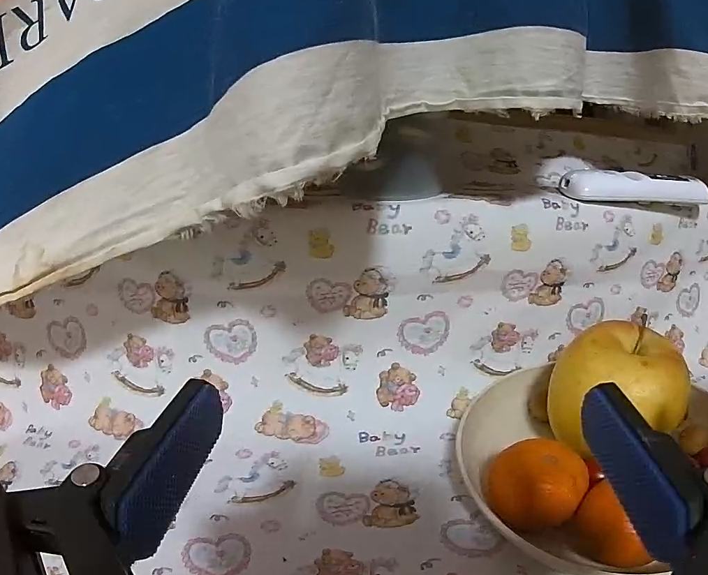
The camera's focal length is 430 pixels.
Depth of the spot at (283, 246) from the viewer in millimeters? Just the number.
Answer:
260
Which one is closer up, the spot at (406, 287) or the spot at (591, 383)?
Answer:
spot at (591, 383)
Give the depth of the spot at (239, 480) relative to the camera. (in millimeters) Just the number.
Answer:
233
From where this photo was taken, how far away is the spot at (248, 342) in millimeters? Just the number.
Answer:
283
